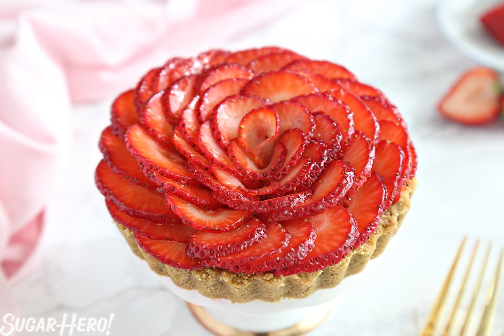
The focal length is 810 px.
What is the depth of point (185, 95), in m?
0.309
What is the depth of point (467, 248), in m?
0.363
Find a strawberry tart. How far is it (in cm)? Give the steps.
Position in the image: (256, 172)
Edge pixels: (98, 165), (415, 180)
Apparent span = sqrt((415 - 98)**2 + (180 - 165)**2) = 317 px
Actual span ~ 11.3 cm
Distance from the camera = focal length * actual span / apparent span = 810 * 11.3 / 317 = 28.9 cm
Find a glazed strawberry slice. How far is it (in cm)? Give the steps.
Position in the image: (153, 227)
Edge pixels: (110, 215), (190, 235)
Apparent span = sqrt((190 - 110)**2 + (235 - 215)**2) = 82 px
Actual span ~ 2.9 cm
Distance from the camera = focal length * actual span / apparent span = 810 * 2.9 / 82 = 28.6 cm
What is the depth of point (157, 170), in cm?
27.9
